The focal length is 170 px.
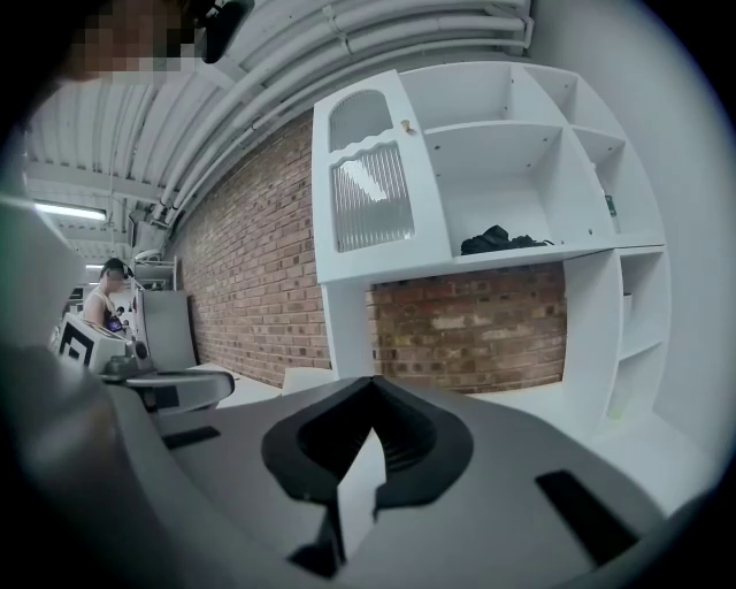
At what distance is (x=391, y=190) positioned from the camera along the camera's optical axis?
343 millimetres

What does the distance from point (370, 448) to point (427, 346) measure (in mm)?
397

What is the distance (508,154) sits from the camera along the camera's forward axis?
0.345 m

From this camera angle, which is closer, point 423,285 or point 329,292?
point 329,292

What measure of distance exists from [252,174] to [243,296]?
0.904 m

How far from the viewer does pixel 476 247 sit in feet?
1.433

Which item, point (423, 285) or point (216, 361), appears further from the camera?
point (216, 361)

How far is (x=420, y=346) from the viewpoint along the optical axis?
63.7cm

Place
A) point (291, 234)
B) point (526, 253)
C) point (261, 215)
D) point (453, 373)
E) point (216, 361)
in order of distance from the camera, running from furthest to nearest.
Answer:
1. point (216, 361)
2. point (261, 215)
3. point (291, 234)
4. point (453, 373)
5. point (526, 253)

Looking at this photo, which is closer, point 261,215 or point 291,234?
point 291,234

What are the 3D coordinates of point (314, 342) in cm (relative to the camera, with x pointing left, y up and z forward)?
(27.9, -24.8, 80.6)

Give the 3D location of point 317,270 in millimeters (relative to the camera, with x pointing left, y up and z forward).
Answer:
(128, 49, 402)

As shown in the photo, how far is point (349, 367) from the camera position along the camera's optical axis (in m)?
0.461

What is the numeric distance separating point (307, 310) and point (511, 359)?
35.25 inches

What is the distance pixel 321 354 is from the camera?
796mm

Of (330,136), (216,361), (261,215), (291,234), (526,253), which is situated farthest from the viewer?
(216,361)

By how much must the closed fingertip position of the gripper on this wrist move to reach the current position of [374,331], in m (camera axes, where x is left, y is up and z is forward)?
(-0.017, -0.112, 0.591)

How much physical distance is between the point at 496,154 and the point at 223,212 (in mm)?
1801

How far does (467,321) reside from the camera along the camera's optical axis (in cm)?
57.7

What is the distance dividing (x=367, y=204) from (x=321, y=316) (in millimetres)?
573

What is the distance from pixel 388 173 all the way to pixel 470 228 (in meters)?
0.331

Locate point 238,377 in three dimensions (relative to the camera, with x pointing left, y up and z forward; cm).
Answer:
(96.4, -62.6, 100.2)

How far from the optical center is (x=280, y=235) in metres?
0.872

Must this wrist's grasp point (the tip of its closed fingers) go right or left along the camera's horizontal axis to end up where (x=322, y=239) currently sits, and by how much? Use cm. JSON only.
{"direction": "left", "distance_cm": 11.0}

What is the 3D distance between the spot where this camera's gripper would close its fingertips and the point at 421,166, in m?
0.388

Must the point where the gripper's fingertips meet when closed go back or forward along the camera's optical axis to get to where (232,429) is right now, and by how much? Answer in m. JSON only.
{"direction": "back", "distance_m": 0.068}

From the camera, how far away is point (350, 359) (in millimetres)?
474
